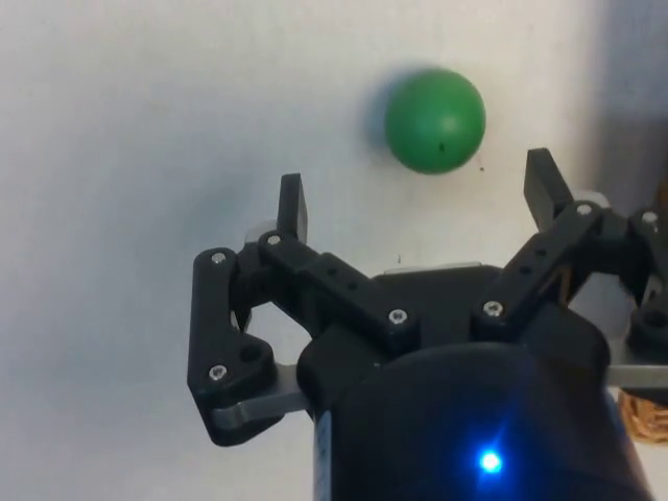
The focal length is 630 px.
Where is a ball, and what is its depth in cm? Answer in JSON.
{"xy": [435, 120], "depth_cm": 25.5}
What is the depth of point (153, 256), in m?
0.338
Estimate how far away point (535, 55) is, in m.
0.283
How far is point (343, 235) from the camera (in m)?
0.336
